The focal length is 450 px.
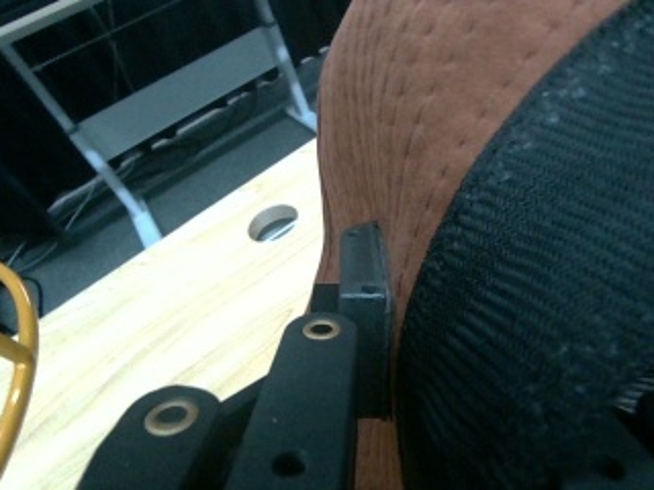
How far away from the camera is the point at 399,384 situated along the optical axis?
3.29 inches

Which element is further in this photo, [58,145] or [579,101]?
[58,145]

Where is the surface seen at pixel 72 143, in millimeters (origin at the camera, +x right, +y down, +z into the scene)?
(-949, -378, 1691)

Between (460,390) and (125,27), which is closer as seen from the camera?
(460,390)

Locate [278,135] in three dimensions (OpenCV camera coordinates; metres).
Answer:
(-0.198, -0.454, 1.855)

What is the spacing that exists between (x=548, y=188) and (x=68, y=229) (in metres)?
2.06

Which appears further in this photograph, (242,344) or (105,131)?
(105,131)

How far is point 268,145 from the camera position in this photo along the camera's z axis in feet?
6.01

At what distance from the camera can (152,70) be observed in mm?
1684

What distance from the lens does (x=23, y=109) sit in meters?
1.55

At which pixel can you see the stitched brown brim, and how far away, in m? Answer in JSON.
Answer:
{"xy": [424, 131], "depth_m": 0.087}

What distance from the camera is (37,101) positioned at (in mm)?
1547

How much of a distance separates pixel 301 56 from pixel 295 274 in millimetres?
2120

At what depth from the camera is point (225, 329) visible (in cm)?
34.8

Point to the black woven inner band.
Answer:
(587, 266)

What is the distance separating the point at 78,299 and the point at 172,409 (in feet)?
1.42

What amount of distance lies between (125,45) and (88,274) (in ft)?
2.69

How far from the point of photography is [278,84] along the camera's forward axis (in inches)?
83.30

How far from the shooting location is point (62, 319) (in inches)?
16.68
